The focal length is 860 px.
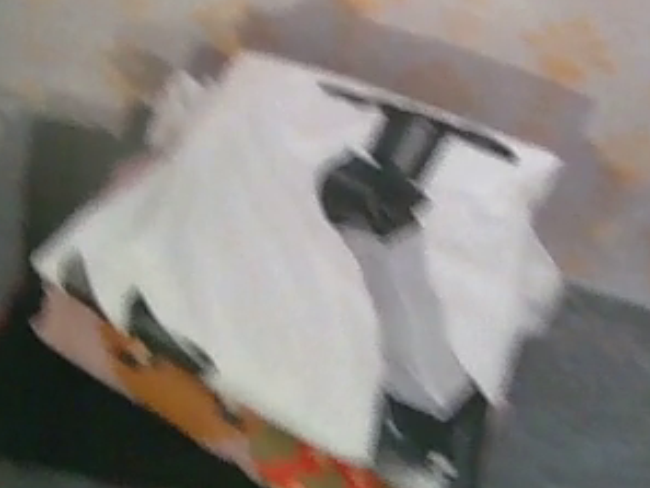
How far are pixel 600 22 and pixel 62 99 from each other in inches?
15.42

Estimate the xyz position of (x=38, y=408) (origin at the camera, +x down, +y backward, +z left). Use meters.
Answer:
(0.078, -0.435, 0.136)

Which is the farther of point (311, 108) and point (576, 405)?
point (576, 405)

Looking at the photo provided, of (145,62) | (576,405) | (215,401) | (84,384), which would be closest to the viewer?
(215,401)

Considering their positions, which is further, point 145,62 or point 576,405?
point 145,62

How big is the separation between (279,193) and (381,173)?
0.065m

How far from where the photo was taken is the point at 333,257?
427 mm

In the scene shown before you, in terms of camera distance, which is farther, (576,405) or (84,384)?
(576,405)

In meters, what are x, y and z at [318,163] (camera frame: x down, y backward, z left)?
(-0.043, -0.461, 0.003)

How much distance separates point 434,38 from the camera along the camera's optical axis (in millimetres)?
550

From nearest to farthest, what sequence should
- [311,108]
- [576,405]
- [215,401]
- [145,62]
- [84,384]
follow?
1. [215,401]
2. [84,384]
3. [311,108]
4. [576,405]
5. [145,62]

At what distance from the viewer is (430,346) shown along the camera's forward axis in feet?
1.381

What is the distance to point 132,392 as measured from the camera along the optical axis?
0.423 metres

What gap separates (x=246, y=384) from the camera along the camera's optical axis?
1.258 ft

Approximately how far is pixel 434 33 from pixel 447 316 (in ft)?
0.680

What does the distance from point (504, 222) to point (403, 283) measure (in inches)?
3.38

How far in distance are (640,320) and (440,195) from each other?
22.4cm

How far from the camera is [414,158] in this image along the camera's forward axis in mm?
479

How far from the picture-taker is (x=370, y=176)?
1.538ft

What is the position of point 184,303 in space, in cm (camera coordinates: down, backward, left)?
(2.5, -38.5, 6.0)

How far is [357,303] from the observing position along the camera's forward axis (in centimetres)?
41.6

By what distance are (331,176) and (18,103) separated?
1.005 feet

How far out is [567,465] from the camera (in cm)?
51.3
